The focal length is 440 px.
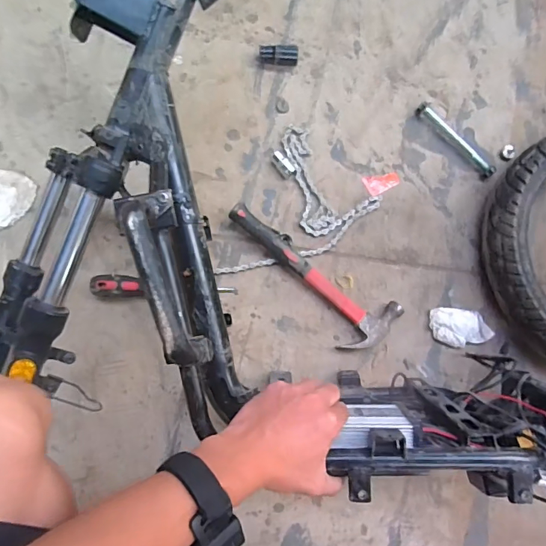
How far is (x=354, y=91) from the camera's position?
71.1 centimetres

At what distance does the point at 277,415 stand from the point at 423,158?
1.638ft

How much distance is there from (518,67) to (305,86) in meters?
0.343

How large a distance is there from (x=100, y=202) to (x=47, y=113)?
320 millimetres

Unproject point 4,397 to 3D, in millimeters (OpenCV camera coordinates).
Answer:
(-193, 90, 299)

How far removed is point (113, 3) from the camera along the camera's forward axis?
0.474 meters

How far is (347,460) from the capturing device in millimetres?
395

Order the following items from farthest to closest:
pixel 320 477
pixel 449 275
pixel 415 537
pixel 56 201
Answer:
pixel 449 275 → pixel 415 537 → pixel 56 201 → pixel 320 477

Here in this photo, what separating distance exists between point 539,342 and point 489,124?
341 mm

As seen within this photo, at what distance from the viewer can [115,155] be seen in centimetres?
46.7

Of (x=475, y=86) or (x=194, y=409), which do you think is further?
(x=475, y=86)

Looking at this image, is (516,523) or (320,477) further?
(516,523)

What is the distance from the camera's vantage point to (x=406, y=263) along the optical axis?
2.196 ft

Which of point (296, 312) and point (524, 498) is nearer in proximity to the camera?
point (524, 498)

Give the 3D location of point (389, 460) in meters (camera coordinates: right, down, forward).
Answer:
(0.103, 0.169, 0.395)

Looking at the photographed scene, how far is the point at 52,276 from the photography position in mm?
431

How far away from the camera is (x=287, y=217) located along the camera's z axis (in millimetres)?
667

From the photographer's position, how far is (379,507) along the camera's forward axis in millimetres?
602

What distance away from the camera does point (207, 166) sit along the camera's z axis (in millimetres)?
654

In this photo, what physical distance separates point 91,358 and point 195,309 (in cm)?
21.6

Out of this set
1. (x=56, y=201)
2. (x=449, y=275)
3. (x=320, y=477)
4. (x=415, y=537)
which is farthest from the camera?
(x=449, y=275)

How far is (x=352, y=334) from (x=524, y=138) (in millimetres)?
413

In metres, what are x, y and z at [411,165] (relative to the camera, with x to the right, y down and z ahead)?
(0.208, -0.162, 0.703)
